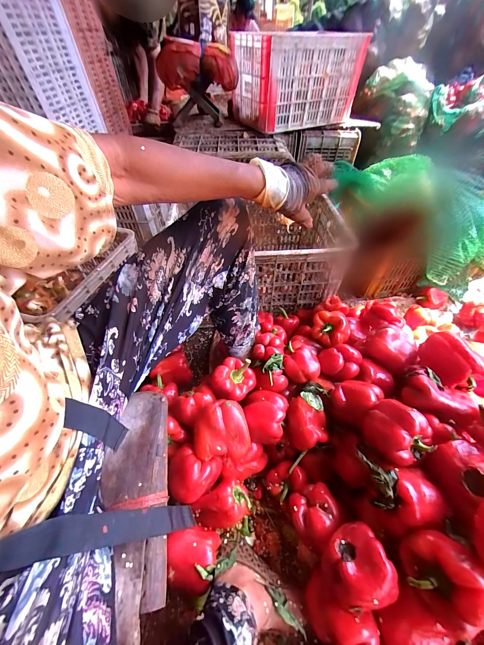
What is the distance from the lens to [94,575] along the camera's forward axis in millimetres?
261

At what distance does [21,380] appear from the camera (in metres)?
0.192

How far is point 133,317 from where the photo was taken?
14.47 inches

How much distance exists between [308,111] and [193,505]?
146.8cm

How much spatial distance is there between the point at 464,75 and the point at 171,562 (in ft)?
6.301

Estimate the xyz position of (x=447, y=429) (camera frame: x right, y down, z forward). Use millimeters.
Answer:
(353, 185, 428)

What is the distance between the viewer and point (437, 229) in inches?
28.97

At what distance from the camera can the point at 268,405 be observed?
51.8 centimetres

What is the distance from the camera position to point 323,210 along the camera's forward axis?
83.4cm

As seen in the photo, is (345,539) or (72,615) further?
(345,539)

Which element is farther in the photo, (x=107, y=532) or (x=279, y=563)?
(x=279, y=563)

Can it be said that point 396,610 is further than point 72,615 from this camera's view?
Yes

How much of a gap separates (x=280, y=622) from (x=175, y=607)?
194 millimetres

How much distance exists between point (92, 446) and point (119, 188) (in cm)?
31.5

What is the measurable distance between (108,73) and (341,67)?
99.1 cm

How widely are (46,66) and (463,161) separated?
167.8cm

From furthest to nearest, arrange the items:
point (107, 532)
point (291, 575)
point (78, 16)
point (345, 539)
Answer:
point (78, 16), point (291, 575), point (345, 539), point (107, 532)

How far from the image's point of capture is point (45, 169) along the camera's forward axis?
0.193 m

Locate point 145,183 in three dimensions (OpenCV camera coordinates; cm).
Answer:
(-11.9, -17.2, 30.7)

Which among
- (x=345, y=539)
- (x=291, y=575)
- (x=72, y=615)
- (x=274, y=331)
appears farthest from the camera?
(x=274, y=331)

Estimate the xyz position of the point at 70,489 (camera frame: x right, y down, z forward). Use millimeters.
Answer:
(-183, 179, 265)

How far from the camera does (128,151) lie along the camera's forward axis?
0.916ft

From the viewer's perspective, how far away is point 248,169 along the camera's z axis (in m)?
0.361
